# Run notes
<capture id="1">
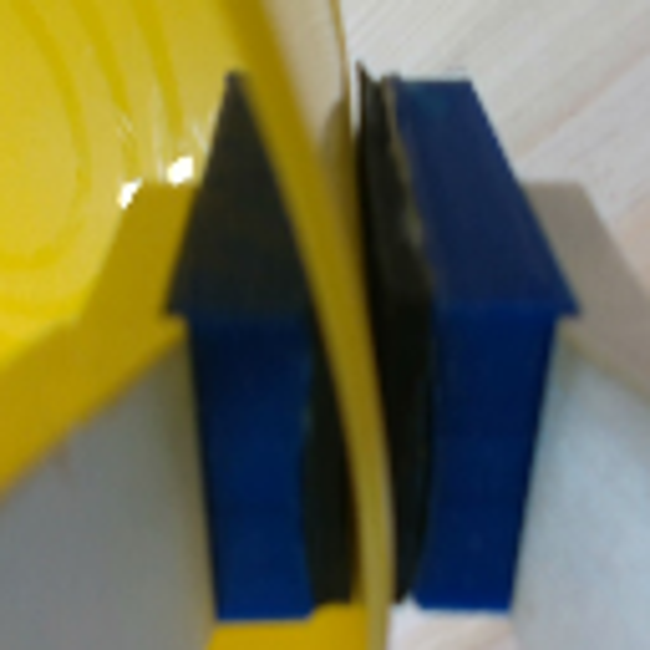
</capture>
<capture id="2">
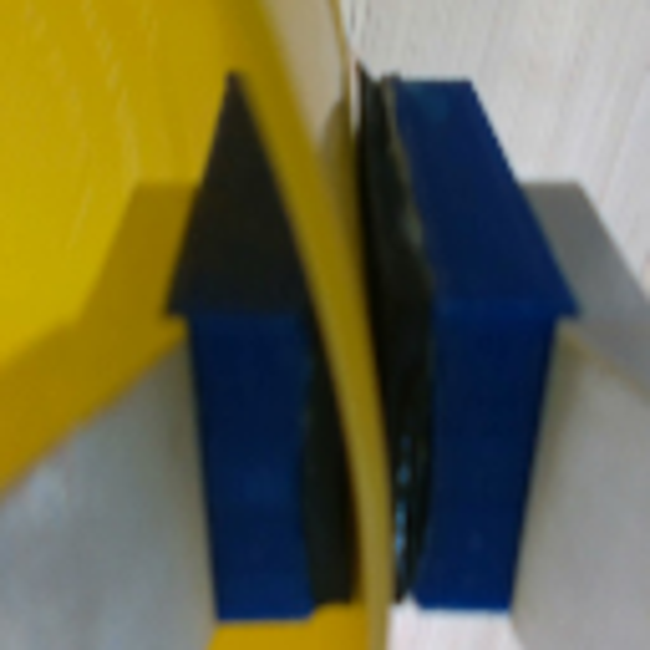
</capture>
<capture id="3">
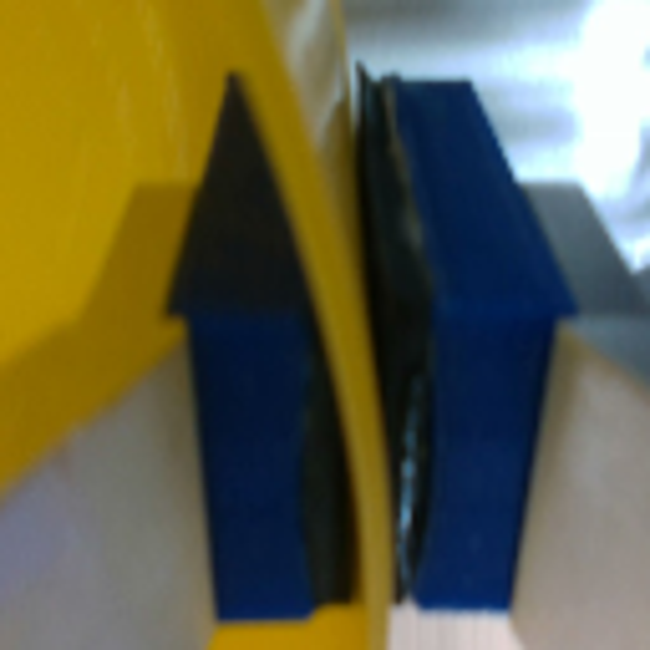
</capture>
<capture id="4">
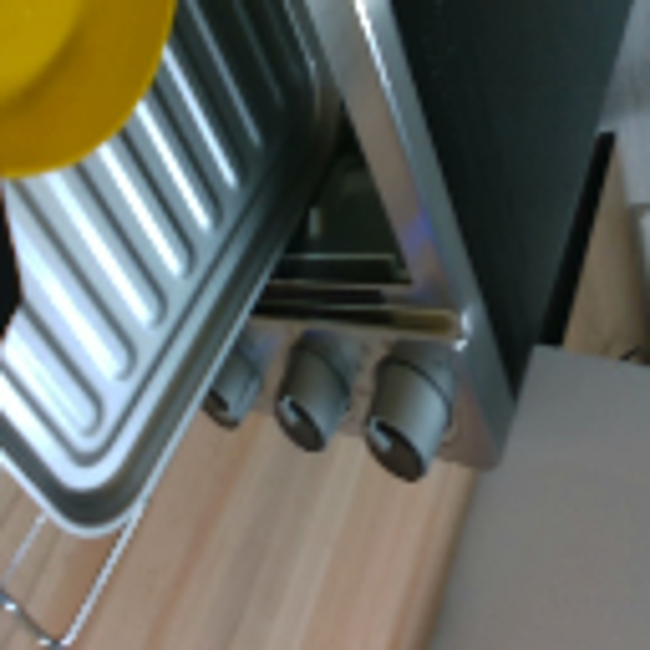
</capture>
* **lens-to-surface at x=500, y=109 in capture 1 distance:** 20 cm
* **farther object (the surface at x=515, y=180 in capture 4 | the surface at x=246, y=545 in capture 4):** The surface at x=246, y=545 in capture 4
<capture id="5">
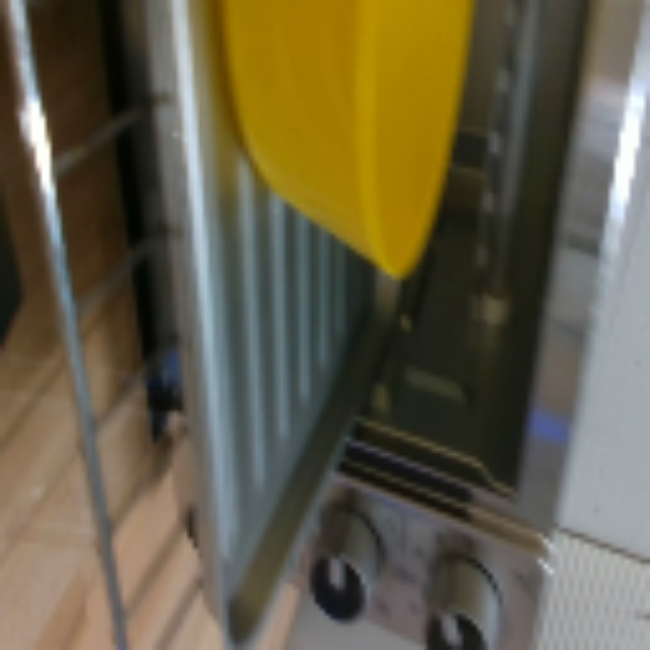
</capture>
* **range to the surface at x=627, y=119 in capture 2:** 31 cm
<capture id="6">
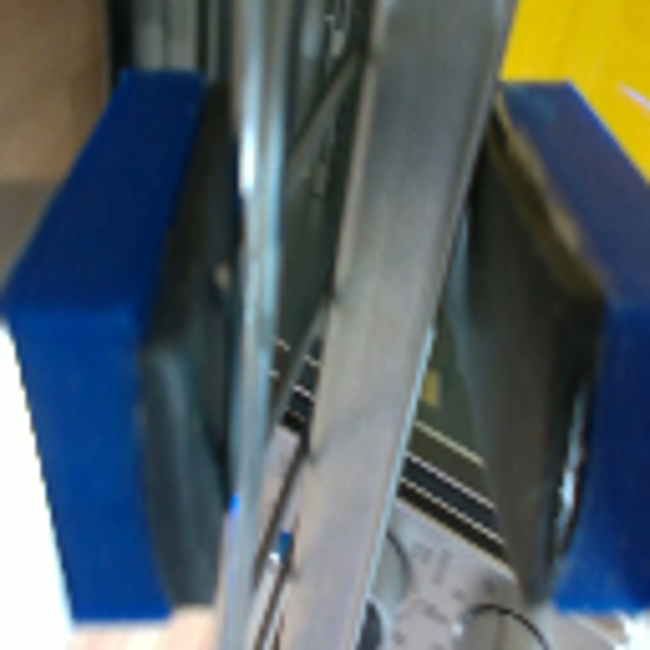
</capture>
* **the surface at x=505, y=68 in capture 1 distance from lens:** 19 cm
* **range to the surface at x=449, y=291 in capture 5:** 39 cm
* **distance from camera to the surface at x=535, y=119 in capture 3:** 16 cm
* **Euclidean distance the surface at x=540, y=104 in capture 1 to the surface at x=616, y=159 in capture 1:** 3 cm
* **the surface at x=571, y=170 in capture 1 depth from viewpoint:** 21 cm
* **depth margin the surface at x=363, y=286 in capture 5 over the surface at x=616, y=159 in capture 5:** 10 cm
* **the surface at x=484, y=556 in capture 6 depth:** 23 cm
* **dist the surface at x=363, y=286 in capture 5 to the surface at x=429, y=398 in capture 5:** 6 cm
